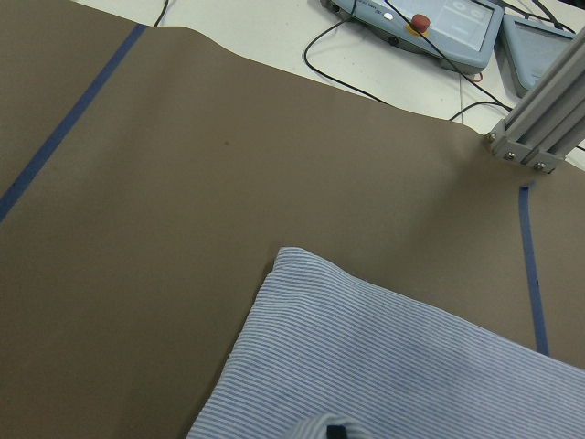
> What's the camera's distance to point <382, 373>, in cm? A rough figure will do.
28 cm
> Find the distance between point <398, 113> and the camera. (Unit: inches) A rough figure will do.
17 in
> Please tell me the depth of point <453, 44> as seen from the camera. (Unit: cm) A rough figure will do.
67 cm
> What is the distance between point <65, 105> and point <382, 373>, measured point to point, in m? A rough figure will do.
0.32 m
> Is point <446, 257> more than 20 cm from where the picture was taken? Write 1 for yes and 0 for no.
1
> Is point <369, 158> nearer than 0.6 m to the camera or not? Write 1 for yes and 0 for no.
1
